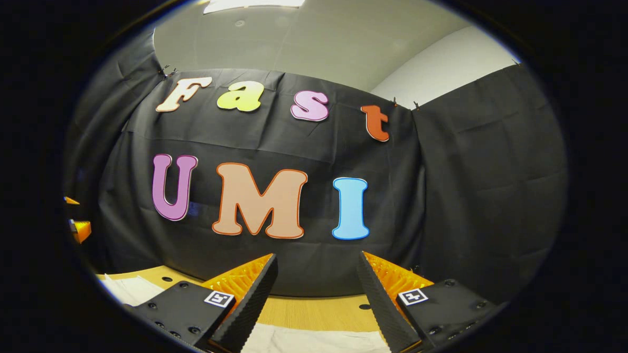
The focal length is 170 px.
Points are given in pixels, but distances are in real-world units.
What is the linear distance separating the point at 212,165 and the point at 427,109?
4.281 feet

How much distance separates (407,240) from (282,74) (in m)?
1.223

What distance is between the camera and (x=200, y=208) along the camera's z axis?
0.578 meters

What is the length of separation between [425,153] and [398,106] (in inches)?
16.59

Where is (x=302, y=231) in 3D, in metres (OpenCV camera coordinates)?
(-0.044, 0.248, 0.637)

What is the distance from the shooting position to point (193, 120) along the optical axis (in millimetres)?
630

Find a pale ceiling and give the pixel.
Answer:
[306,41]

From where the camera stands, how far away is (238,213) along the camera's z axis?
60.5 cm

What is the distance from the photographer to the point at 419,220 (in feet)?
2.518

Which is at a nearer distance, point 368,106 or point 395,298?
point 395,298

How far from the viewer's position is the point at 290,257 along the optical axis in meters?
0.606

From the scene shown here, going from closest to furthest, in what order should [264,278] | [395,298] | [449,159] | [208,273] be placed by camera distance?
[395,298]
[264,278]
[208,273]
[449,159]

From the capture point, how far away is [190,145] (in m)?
0.608

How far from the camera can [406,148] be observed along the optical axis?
0.884 meters

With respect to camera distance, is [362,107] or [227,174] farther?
[362,107]

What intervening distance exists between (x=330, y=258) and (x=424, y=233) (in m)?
0.570

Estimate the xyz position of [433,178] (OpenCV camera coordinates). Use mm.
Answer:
(680, 7, 798)

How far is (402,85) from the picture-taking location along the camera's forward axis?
137.9 centimetres
